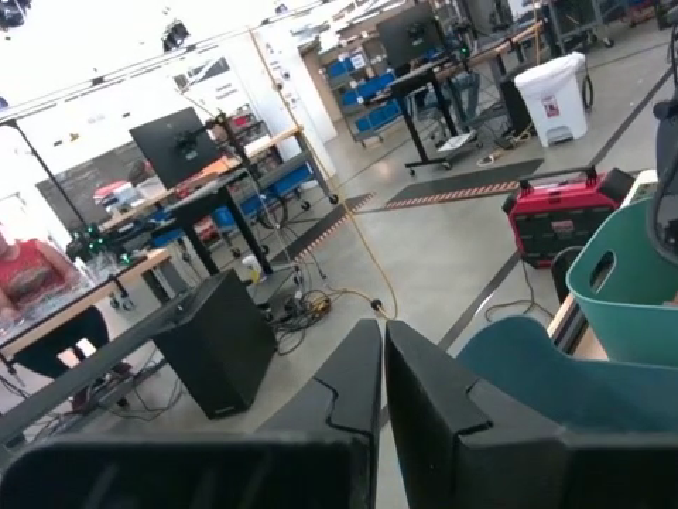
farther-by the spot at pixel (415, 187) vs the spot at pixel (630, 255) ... 3.86m
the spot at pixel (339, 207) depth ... 4.87m
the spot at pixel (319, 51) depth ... 5.79m
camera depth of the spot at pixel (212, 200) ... 3.29m
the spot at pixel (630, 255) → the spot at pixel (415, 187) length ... 3.93m
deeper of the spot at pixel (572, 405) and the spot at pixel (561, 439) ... the spot at pixel (572, 405)
